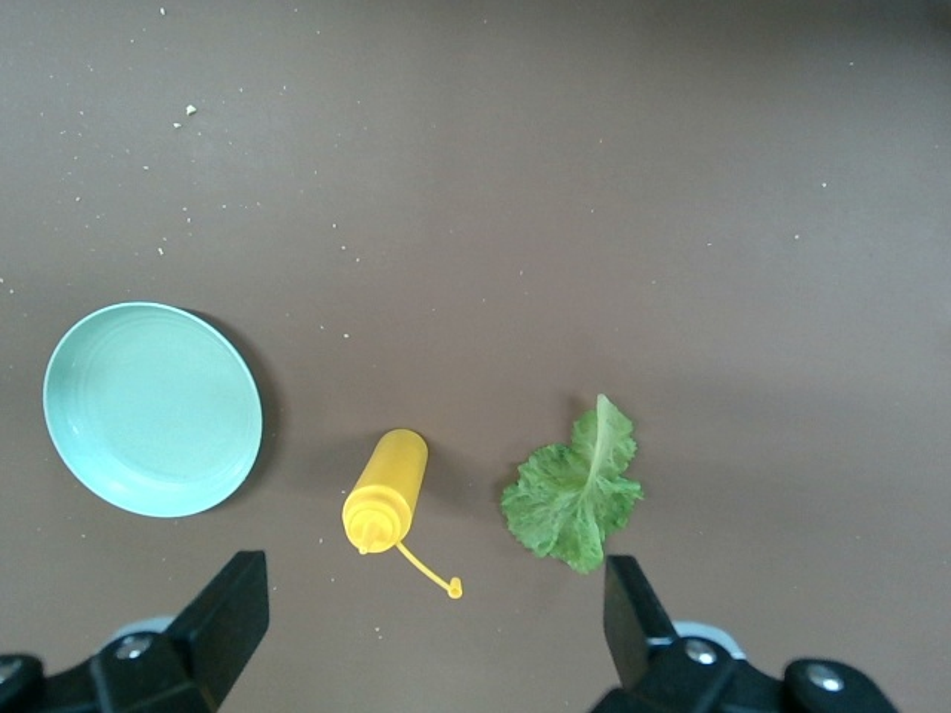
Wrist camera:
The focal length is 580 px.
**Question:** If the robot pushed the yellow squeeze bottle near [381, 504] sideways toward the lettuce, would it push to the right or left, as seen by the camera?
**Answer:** right

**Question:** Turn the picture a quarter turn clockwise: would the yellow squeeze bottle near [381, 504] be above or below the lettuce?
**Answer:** above

